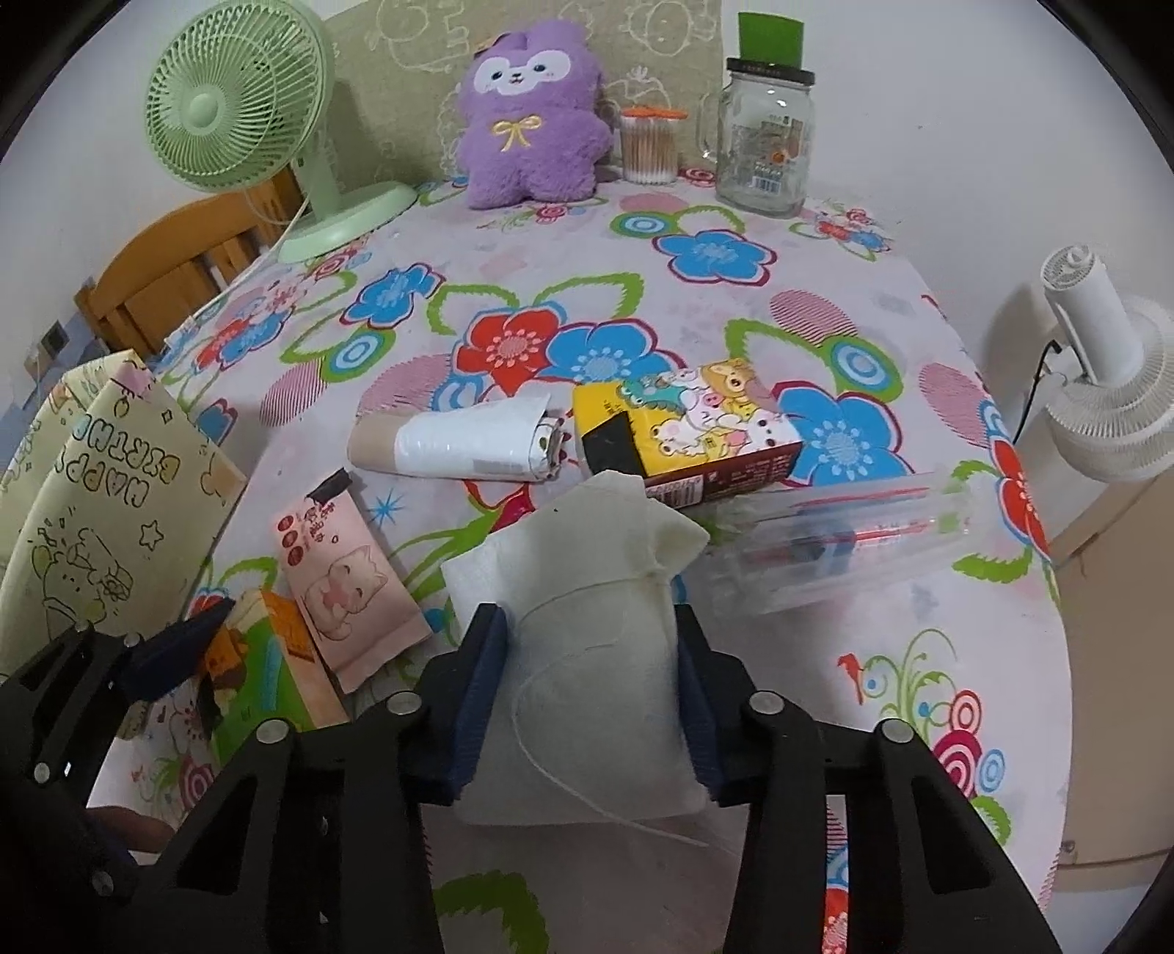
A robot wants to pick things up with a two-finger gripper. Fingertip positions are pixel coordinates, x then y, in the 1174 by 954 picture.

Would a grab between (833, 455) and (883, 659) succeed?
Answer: Yes

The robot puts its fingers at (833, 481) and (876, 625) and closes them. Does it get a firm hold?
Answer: Yes

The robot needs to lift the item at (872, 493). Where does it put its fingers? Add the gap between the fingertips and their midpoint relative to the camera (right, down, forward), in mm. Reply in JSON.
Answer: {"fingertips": [[830, 481], [883, 619]], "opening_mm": 56, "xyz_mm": [96, 15, 137]}

